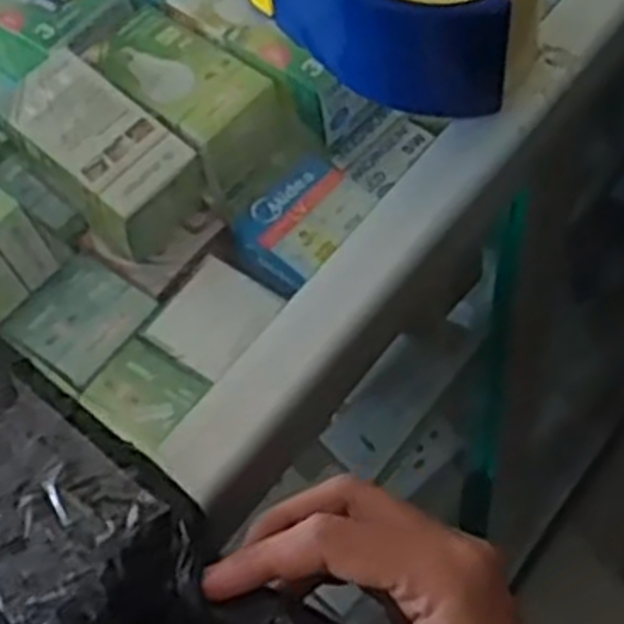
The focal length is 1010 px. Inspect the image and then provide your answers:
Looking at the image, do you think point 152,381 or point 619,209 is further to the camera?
point 619,209

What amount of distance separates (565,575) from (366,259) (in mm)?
1230

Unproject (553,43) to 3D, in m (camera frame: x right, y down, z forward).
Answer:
(0.107, -0.119, 0.438)

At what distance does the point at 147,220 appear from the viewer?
0.53 metres

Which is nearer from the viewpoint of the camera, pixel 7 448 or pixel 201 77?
pixel 7 448

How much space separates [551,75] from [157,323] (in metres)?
0.24

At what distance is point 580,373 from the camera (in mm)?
1108

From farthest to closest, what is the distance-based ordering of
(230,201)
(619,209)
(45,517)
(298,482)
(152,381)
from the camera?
(619,209)
(298,482)
(230,201)
(152,381)
(45,517)

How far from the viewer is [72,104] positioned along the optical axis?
0.54 meters

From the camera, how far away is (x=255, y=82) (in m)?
0.55

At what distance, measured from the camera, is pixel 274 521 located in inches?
12.09

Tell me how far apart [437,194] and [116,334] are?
0.22 metres

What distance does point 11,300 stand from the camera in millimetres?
551

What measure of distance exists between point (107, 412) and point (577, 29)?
11.60 inches

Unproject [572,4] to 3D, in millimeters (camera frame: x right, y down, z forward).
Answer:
(118, -140, 447)

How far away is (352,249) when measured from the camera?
0.39m

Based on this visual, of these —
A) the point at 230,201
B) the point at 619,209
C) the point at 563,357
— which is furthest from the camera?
the point at 619,209

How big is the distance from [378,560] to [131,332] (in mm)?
291

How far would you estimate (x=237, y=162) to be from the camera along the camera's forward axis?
0.57 m

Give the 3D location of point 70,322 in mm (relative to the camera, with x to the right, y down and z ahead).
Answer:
(-128, 5, 546)

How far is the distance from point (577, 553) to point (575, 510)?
6.8 cm

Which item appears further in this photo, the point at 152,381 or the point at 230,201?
the point at 230,201

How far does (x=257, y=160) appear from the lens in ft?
1.90
